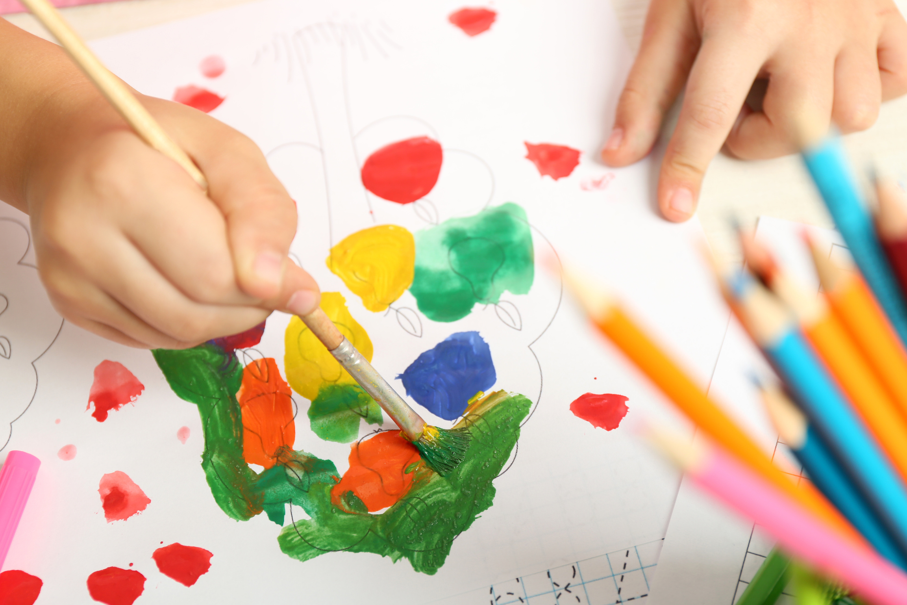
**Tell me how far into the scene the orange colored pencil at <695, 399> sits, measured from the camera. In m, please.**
0.21 m

